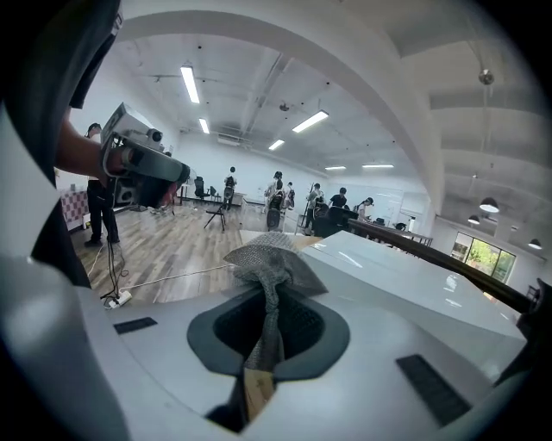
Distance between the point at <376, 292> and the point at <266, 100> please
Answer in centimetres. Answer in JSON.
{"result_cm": 423.7}
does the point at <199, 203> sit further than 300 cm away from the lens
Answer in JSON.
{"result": true}
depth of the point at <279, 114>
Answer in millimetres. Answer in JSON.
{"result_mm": 3475}
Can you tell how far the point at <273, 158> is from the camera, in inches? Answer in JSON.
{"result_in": 228.9}
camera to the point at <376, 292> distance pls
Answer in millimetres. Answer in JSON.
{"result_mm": 117}
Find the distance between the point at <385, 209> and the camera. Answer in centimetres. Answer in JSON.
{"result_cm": 417.3}
